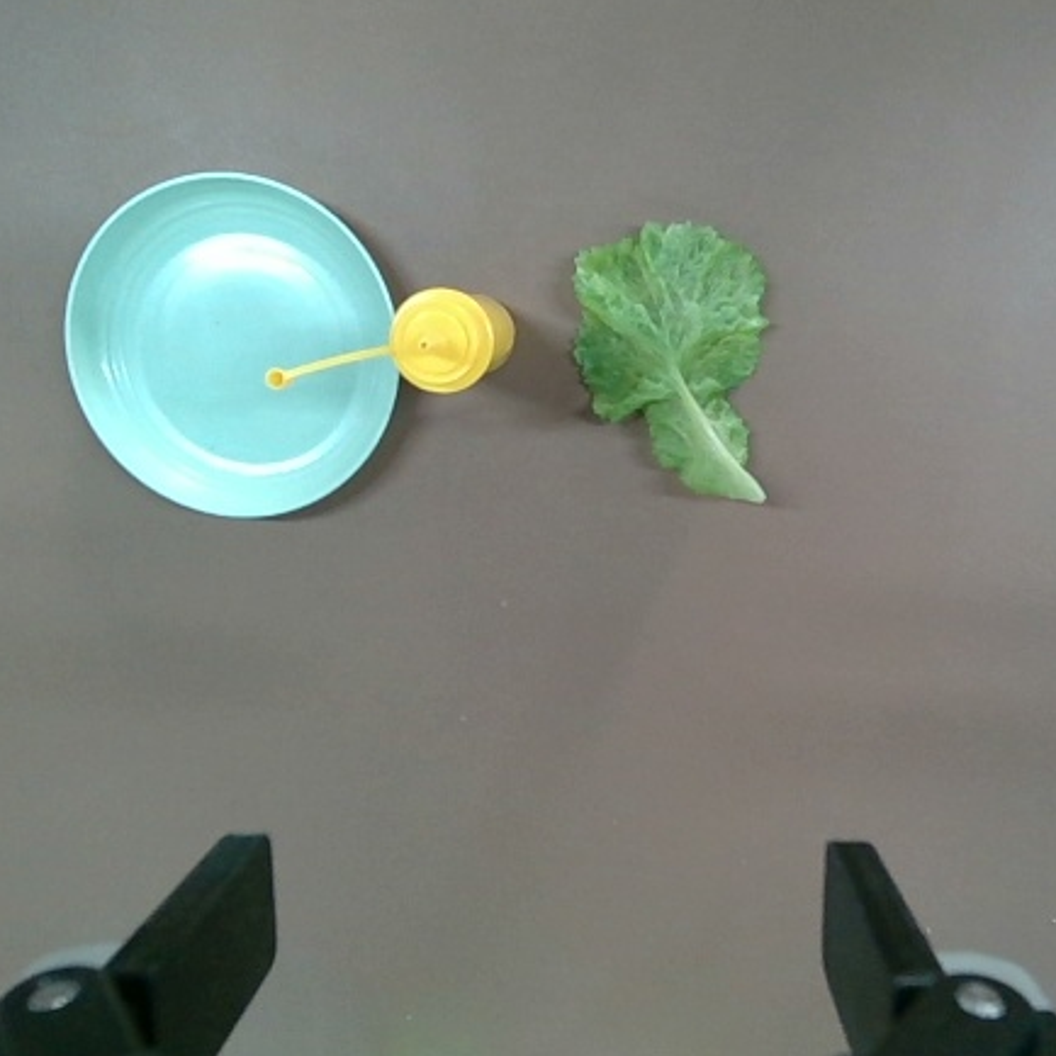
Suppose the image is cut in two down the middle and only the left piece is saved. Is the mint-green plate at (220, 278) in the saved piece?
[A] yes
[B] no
[A]
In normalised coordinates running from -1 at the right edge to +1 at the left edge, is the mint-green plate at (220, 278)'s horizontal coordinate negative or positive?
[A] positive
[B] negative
[A]
